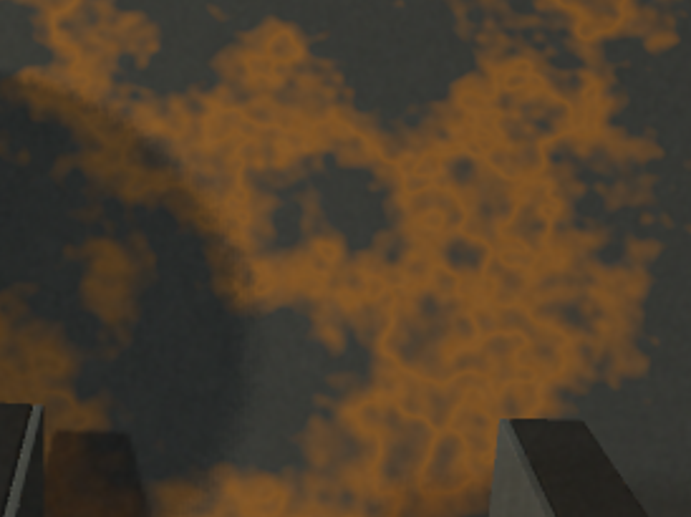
The range from the camera to the spot at (x=591, y=278) is 20.4 centimetres.
The distance separating the spot at (x=631, y=21) and the spot at (x=92, y=187) is roughly 9.8 centimetres.
The camera depth at the spot at (x=429, y=147) is 20.8 centimetres.
